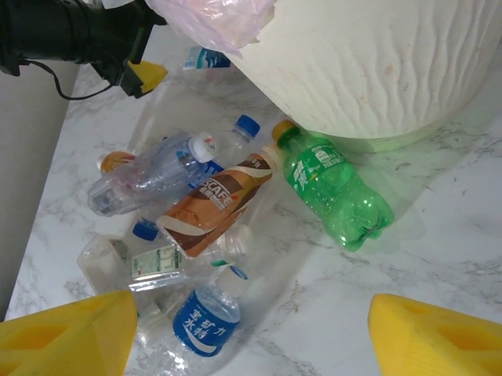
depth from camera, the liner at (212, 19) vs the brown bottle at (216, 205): closer
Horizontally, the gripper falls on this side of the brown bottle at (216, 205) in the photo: right
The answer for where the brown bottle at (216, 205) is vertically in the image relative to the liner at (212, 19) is down.
